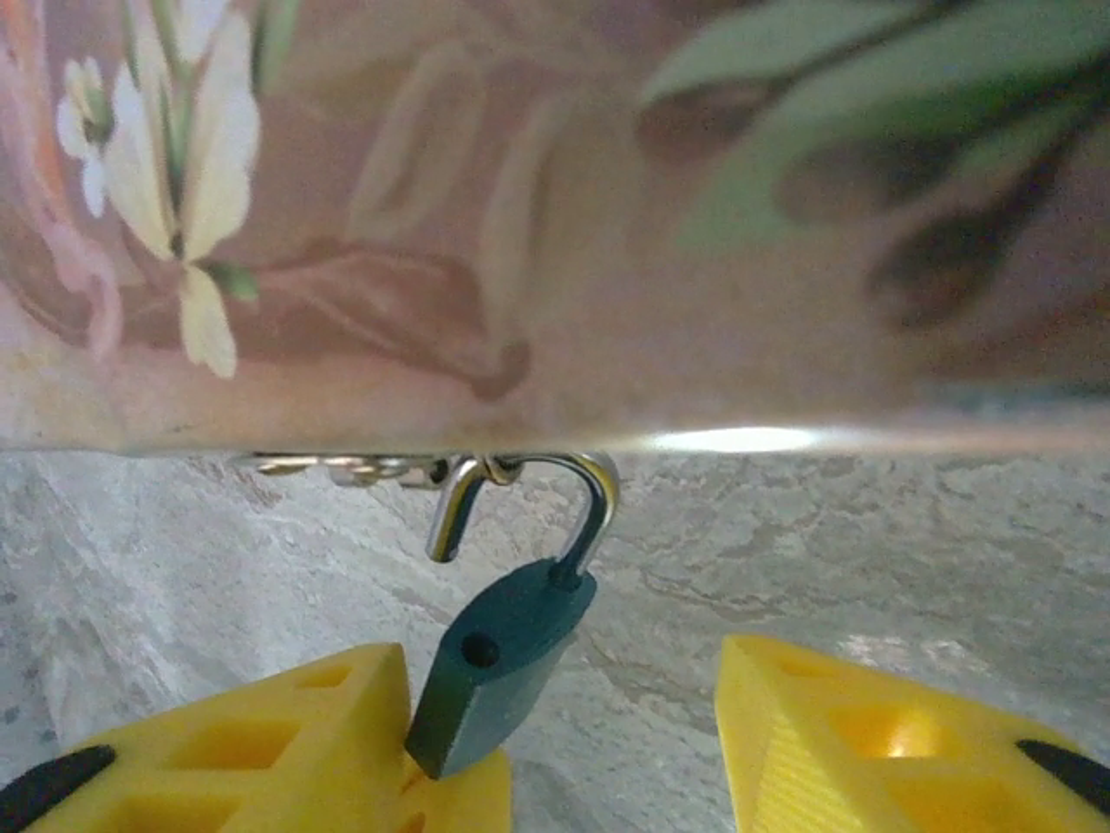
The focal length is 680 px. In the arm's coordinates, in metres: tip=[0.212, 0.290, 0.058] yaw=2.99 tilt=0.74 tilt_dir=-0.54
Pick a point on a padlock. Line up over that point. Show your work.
Padlock: at (498, 651)
Going straight down, the gripper lands at: (565, 673)
Gap right in the image ≈ 0.005 m, ignoring height (the point only appears left of the landing spot because of the viewpoint)
Gap up in the image ≈ 0.013 m
Image right, in the arm's axes = (cos(yaw), sin(yaw)) = (cos(2.99), sin(2.99)) = (-0.989, 0.151)
Image up, in the arm's axes = (-sin(yaw), cos(yaw)) = (-0.151, -0.989)
Move = gap right × image right + gap up × image up = 0.005 × (-0.989, 0.151) + 0.013 × (-0.151, -0.989) = (-0.007, -0.012) m
Target = tip + move = (0.212, 0.290) + (-0.007, -0.012) = (0.205, 0.278) m
Length of the move = √((-0.007)² + (-0.012)²) = 0.014 m
Lined up to begin with (within 0.02 m)? 0.014 < 0.02, so yes
